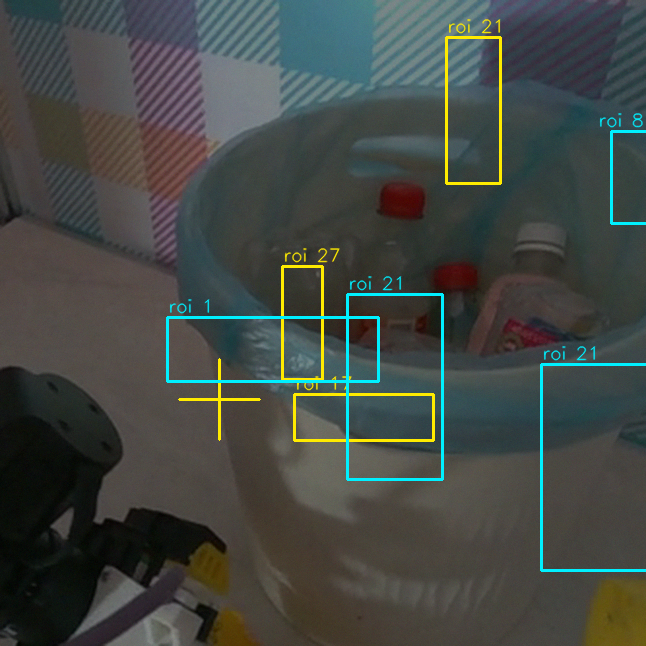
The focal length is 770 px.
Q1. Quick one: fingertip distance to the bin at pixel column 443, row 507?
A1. 30.5 centimeters

